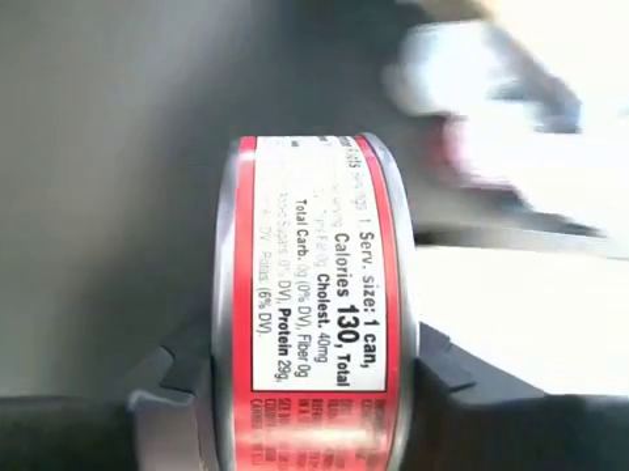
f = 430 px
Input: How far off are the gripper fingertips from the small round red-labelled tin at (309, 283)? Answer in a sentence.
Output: That's about 44 mm.
